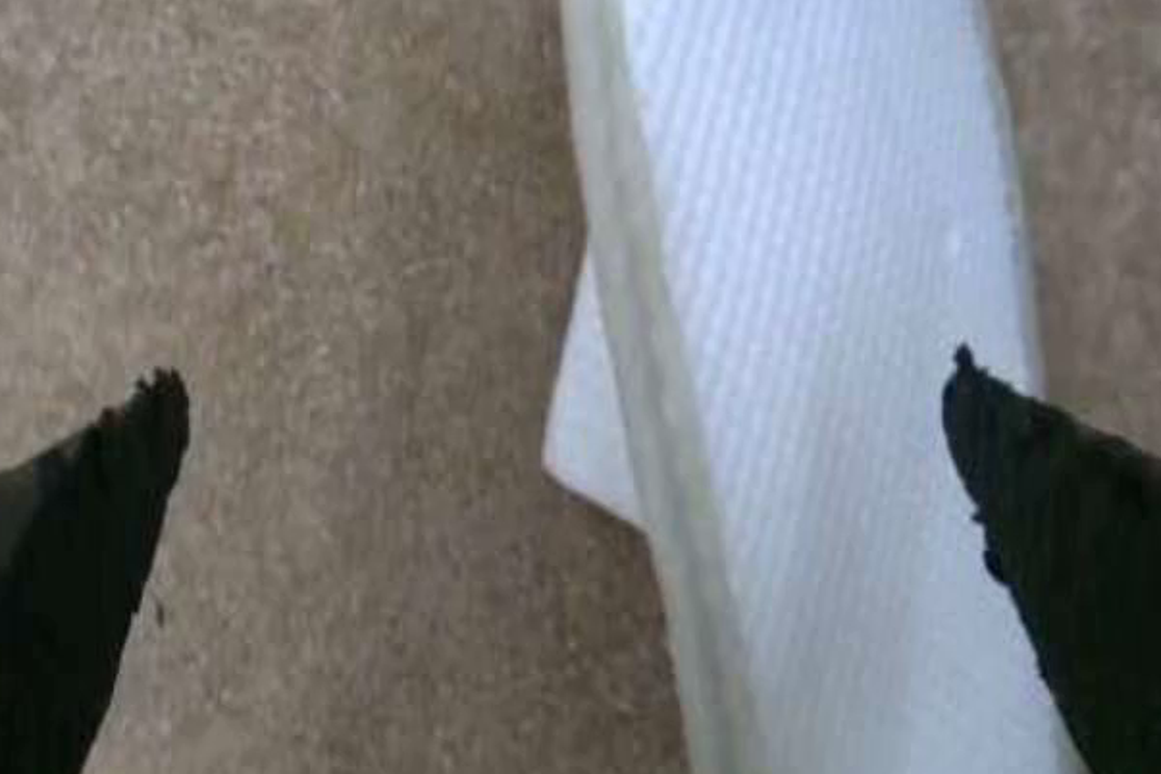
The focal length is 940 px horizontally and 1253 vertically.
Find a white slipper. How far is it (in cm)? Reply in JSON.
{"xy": [786, 97], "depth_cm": 16.2}
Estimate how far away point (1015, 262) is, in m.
0.194
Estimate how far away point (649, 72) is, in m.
0.148
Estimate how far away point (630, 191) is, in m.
0.145
